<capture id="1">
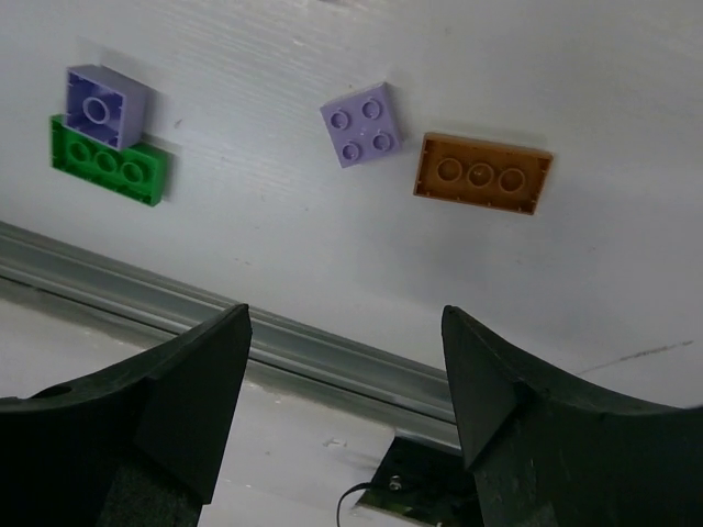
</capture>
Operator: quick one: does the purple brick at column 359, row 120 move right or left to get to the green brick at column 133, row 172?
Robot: Left
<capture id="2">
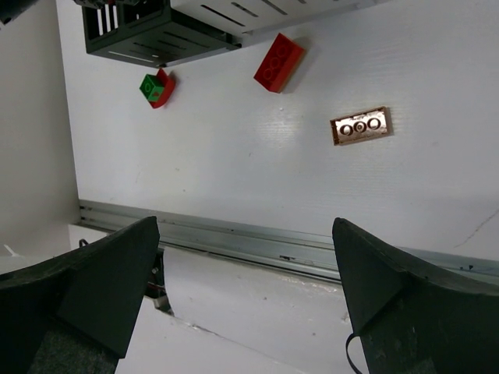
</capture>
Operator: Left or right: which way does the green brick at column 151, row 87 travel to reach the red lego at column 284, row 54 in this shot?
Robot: Right
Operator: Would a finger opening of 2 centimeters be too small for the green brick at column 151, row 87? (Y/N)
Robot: Y
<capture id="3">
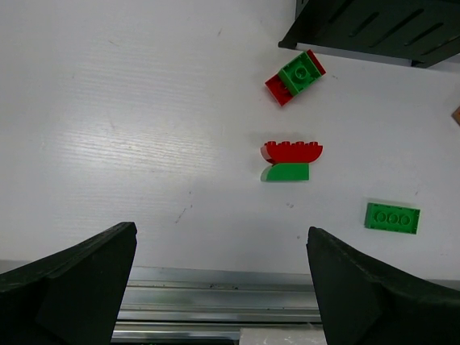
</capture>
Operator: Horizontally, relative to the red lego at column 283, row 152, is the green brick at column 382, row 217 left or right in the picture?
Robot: Right
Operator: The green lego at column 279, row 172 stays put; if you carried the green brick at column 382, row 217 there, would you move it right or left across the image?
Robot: Left
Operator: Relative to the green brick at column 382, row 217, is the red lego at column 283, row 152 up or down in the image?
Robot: Up
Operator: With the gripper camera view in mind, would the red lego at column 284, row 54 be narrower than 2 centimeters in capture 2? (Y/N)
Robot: N
